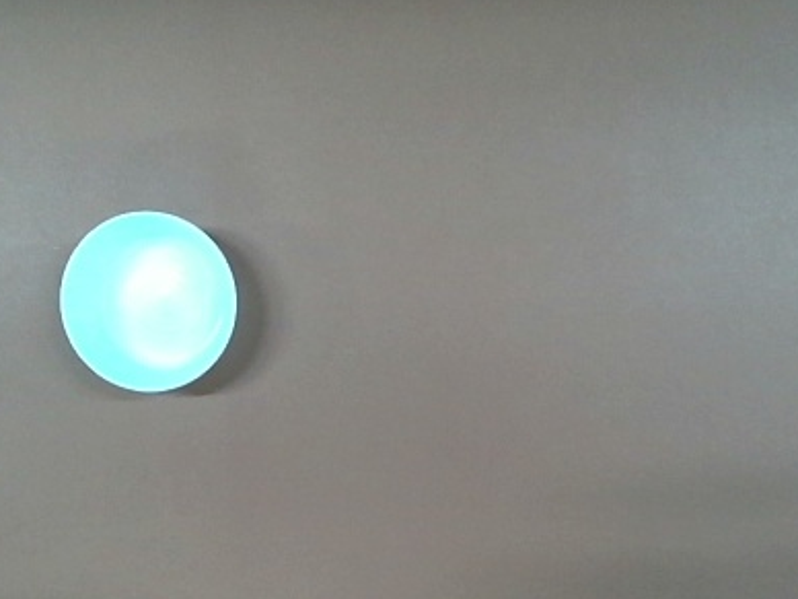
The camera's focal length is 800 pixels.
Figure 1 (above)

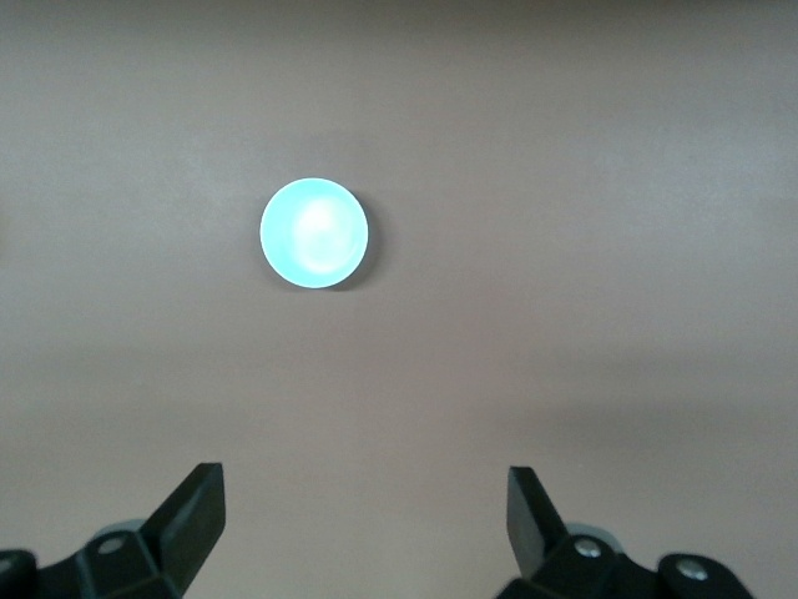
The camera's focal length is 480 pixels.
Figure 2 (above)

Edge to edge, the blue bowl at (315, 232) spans 0.12 metres.
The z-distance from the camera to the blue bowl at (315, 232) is 0.56 metres.
